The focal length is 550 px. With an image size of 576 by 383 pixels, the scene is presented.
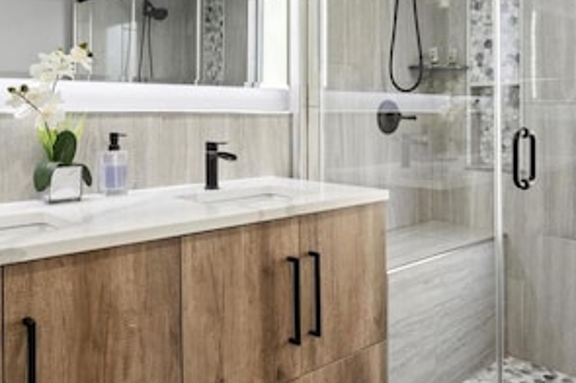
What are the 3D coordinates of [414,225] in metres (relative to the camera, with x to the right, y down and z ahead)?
(0.57, 0.14, 2.49)

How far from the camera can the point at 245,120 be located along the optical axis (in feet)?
7.68

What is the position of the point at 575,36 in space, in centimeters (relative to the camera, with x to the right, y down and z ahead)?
(110, -60, 201)

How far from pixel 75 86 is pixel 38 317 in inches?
34.7

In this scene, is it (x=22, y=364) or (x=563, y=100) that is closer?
(x=22, y=364)

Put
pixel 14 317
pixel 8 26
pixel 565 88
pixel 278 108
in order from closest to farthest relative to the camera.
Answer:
pixel 14 317
pixel 8 26
pixel 565 88
pixel 278 108

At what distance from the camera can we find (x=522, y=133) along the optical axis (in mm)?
2072

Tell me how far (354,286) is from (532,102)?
3.16ft

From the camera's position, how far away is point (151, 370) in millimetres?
1459

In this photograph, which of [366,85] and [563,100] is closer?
[563,100]

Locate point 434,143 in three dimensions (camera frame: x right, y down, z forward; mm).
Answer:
(651, -222, 2419)

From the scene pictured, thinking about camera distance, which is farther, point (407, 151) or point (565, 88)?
point (407, 151)

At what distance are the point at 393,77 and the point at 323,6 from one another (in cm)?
46

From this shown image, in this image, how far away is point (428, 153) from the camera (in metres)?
2.45

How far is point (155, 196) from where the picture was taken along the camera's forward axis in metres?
1.95

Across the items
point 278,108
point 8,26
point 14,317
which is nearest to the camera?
point 14,317

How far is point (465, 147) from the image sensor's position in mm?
2280

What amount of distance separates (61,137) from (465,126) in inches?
60.9

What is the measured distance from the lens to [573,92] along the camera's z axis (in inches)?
80.6

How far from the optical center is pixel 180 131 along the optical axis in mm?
2127

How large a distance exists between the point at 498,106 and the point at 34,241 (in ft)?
5.46

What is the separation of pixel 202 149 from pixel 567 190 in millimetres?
1470

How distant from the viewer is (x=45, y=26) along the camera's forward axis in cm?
178
